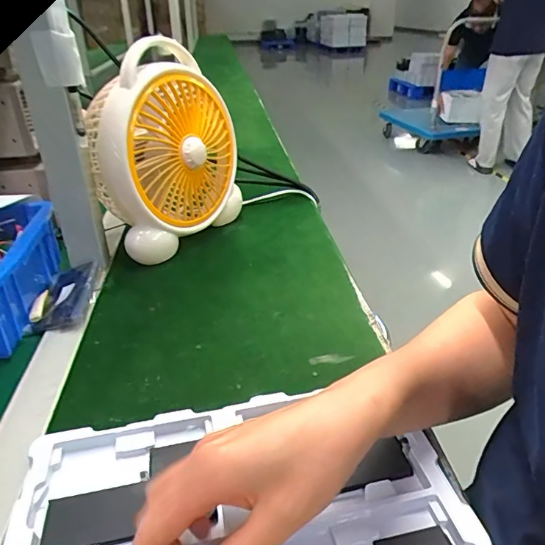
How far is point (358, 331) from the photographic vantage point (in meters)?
0.466

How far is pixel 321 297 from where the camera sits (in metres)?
0.519

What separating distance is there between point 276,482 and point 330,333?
0.827 ft

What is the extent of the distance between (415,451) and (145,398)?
0.221 meters

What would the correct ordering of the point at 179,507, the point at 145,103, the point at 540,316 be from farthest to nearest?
the point at 145,103
the point at 540,316
the point at 179,507

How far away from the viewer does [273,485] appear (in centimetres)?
22.3

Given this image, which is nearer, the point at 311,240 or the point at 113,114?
the point at 113,114

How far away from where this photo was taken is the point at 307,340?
1.499 feet

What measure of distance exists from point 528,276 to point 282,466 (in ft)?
0.567

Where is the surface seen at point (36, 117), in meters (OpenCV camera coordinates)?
(-0.260, -0.170, 0.513)

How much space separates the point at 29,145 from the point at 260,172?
0.347 meters

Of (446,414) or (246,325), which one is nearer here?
(446,414)

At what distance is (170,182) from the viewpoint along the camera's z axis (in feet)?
1.902

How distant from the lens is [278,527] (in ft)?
0.721

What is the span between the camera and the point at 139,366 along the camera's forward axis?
434 mm

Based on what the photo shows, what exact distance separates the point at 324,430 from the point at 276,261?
376 millimetres

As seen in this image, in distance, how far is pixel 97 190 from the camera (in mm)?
580

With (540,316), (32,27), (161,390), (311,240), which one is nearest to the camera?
(540,316)

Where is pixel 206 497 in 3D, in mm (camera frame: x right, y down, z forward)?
(-32, 108, 224)

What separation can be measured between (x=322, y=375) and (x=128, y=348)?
0.191 meters

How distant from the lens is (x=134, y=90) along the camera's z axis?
22.34 inches

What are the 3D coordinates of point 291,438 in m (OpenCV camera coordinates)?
(0.009, 0.082, 0.231)

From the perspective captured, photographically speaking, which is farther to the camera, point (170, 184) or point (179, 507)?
point (170, 184)
